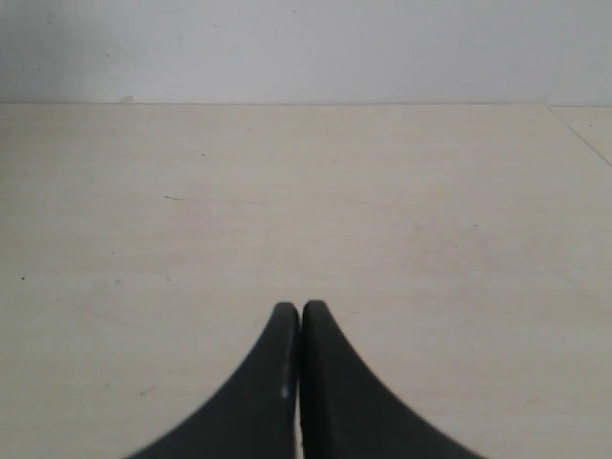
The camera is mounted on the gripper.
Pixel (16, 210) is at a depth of 17.8in.
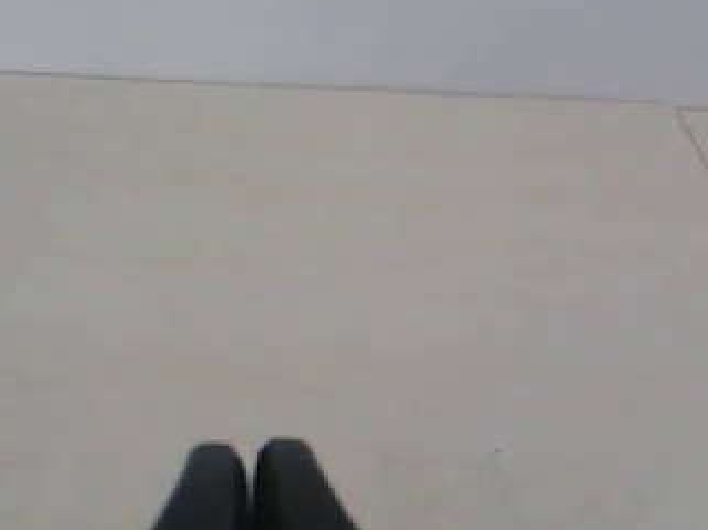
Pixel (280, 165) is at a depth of 26.5in.
